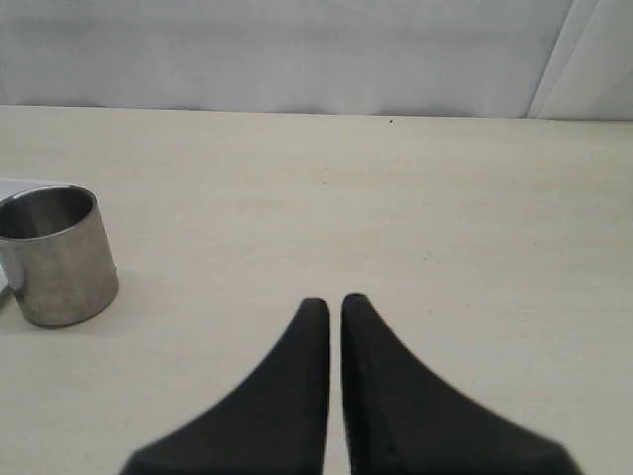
1. distance from camera to point (493, 320), in inches?
~14.9 inches.
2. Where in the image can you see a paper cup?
Not in the image.
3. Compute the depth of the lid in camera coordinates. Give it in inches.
No lid visible.
4. Is the cup more than 8 inches from where the picture was taken?
Yes.
5. Find the depth of point (521, 405). Give it in inches.
~12.4 inches.
